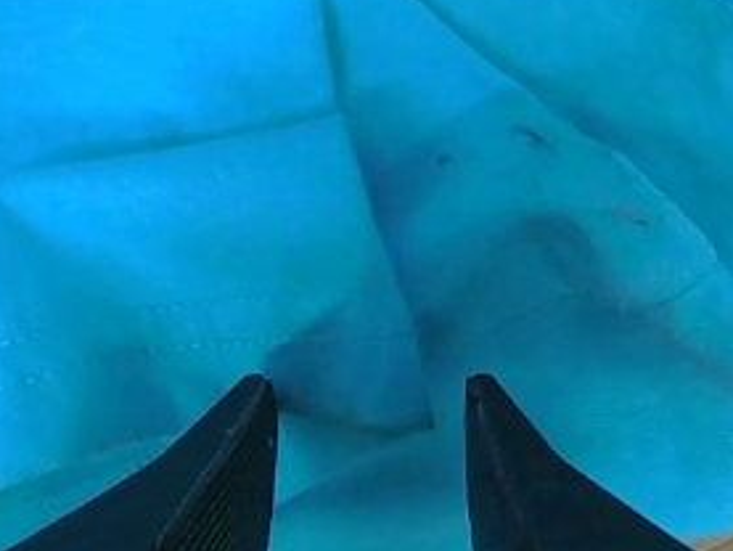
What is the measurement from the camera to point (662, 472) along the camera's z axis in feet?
0.503

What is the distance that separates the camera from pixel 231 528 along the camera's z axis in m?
0.112

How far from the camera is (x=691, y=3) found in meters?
0.141

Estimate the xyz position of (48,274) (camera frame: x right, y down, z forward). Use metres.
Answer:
(-0.045, 0.000, 0.149)

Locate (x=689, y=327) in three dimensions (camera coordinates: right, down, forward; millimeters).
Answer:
(42, 7, 132)

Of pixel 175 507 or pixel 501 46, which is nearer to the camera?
pixel 175 507

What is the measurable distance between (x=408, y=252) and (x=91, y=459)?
0.178ft

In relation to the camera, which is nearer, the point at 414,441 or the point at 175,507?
the point at 175,507

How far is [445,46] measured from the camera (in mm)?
149

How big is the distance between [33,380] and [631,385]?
3.33 inches

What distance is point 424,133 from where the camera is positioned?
0.497 feet

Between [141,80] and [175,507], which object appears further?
[141,80]

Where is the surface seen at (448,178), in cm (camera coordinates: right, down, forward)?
(1.2, -1.3, 14.5)

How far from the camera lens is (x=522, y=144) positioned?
0.137m

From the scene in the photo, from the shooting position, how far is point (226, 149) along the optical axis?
14.8cm

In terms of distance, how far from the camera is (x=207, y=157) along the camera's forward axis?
14.8cm

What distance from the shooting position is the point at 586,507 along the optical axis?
3.78 inches

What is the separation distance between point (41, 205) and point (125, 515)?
0.066 metres

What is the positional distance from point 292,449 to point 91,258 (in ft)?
0.136

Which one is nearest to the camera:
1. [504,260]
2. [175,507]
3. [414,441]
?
[175,507]

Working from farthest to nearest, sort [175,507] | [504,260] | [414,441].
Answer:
1. [414,441]
2. [504,260]
3. [175,507]

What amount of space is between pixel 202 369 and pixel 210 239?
19 mm
